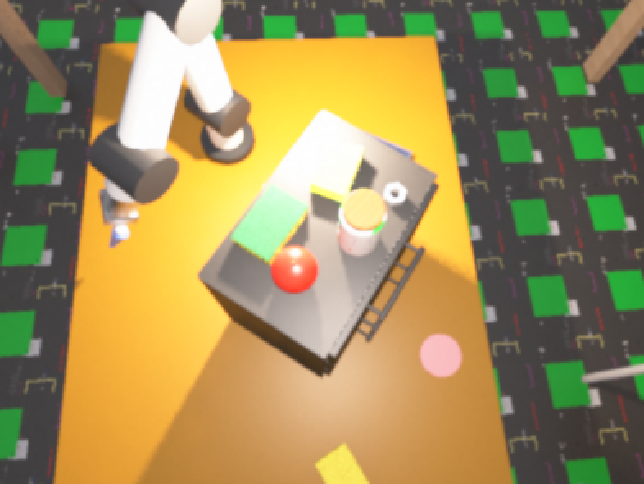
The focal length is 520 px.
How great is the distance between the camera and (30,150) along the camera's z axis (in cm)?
222.3

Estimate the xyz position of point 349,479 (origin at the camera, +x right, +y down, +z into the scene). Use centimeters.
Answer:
(5.5, 45.0, 100.5)

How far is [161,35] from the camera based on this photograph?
0.809 meters

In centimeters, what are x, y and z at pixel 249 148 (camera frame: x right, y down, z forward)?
(-17.0, -22.6, 124.5)

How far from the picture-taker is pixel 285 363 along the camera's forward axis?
3.652 ft

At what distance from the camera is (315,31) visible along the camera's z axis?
2.451m

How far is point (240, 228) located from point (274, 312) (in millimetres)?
139

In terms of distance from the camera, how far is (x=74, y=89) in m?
2.324

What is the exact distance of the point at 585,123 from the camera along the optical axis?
2307 mm

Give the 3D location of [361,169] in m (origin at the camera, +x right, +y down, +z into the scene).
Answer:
(0.068, -0.125, 0.878)

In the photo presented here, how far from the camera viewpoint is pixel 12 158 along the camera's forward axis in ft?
7.250

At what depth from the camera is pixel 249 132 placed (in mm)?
1255

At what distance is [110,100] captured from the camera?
131.8 centimetres
